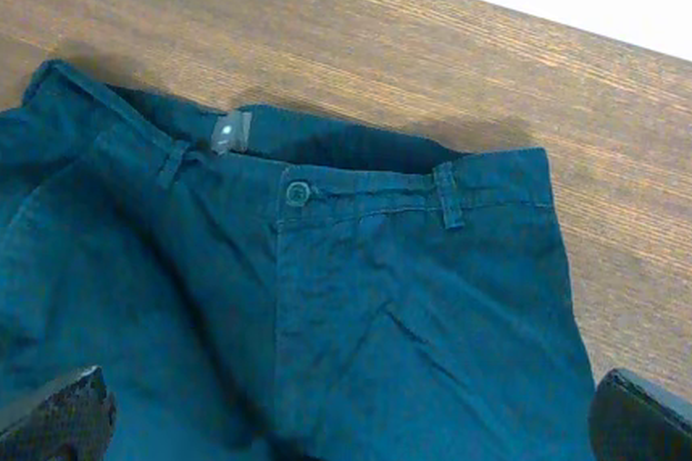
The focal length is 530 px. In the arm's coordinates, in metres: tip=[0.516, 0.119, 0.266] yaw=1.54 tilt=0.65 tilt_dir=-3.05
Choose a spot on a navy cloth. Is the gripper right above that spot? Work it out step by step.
Navy cloth: pixel (307, 287)
Where the gripper would land: (387, 339)
Gap right in the picture ≈ -0.055 m
Gap up in the picture ≈ 0.034 m
Picture right, in the arm's axes = (cos(yaw), sin(yaw)) = (cos(1.54), sin(1.54)) = (0.031, 1.000)
Picture up, in the arm's axes = (-sin(yaw), cos(yaw)) = (-1.000, 0.031)
Move = gap right * picture right + gap up * picture up = -0.055 * (0.031, 1.000) + 0.034 * (-1.000, 0.031) = (-0.036, -0.054) m
New position = tip + move = (0.516, 0.119) + (-0.036, -0.054) = (0.480, 0.065) m
Distance to move = sqrt((-0.036)^2 + (-0.054)^2) = 0.065 m
Lined up (within 0.02 m)? 0.065 >= 0.02, so no
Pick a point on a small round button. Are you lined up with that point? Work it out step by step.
Small round button: pixel (299, 191)
Where the gripper would land: (387, 339)
Gap right in the picture ≈ -0.060 m
Gap up in the picture ≈ 0.098 m
Picture right, in the arm's axes = (cos(yaw), sin(yaw)) = (cos(1.54), sin(1.54)) = (0.031, 1.000)
Picture up, in the arm's axes = (-sin(yaw), cos(yaw)) = (-1.000, 0.031)
Move = gap right * picture right + gap up * picture up = -0.060 * (0.031, 1.000) + 0.098 * (-1.000, 0.031) = (-0.100, -0.057) m
New position = tip + move = (0.516, 0.119) + (-0.100, -0.057) = (0.416, 0.062) m
Distance to move = sqrt((-0.100)^2 + (-0.057)^2) = 0.115 m
Lined up (within 0.02 m)? 0.115 >= 0.02, so no
